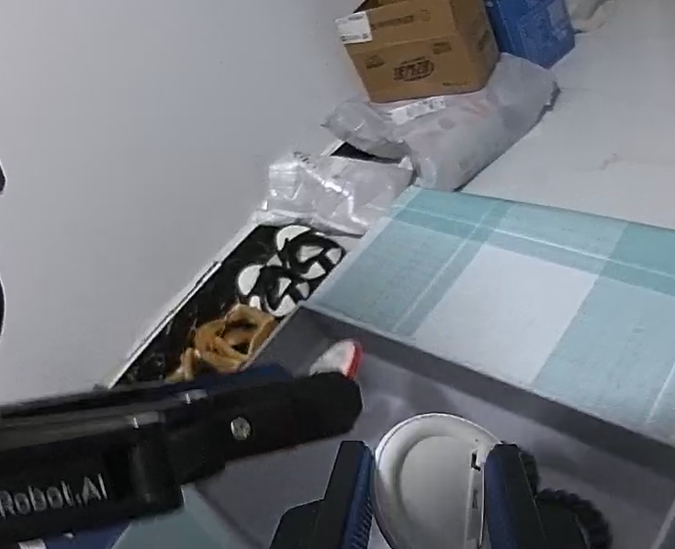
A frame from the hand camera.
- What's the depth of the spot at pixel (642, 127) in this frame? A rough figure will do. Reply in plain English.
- Seen from the camera, the spot at pixel (642, 127) lies at a depth of 38in.
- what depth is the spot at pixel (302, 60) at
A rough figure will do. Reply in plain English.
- From where the picture was taken, the spot at pixel (302, 60) is about 45in away.
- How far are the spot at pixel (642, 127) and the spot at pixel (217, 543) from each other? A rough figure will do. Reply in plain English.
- The vector from the spot at pixel (642, 127) to the spot at pixel (217, 543) has a length of 42in.
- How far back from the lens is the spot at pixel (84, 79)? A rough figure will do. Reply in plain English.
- The spot at pixel (84, 79) has a depth from the camera of 35in.
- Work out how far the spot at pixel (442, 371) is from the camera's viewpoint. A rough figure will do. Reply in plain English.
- From the lens, the spot at pixel (442, 371) is about 8in away.
